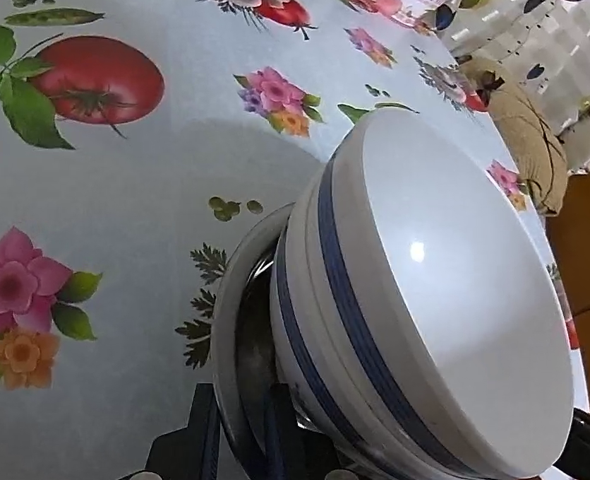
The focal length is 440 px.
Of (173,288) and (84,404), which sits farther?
(173,288)

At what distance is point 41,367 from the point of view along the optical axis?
0.116 meters

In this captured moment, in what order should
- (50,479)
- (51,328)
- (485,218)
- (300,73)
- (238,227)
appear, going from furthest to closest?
(300,73), (238,227), (485,218), (51,328), (50,479)

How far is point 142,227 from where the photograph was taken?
0.160 meters

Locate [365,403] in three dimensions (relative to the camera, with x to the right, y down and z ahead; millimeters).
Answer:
(16, 34, 87)

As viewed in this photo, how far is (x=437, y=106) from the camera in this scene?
0.371 meters

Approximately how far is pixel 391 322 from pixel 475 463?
40mm

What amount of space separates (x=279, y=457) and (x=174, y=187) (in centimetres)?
12.5

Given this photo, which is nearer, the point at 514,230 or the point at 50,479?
the point at 50,479

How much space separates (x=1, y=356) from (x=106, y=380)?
1.42 inches

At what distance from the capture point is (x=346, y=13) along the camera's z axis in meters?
0.377

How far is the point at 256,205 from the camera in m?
0.195

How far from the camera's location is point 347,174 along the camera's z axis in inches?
3.60

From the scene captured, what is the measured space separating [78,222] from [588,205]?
41.62 inches

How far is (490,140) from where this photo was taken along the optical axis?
39.8cm

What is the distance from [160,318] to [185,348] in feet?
0.046

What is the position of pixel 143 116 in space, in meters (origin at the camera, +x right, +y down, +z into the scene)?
(-0.067, -0.058, 0.185)

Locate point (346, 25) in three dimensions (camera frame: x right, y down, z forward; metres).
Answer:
(0.052, -0.194, 0.359)

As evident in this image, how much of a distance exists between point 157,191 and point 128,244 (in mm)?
28

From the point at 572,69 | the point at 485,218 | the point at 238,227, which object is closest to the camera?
the point at 485,218

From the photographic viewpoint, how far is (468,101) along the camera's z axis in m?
0.422

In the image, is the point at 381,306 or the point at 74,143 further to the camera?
the point at 74,143

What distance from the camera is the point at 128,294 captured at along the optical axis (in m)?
0.144
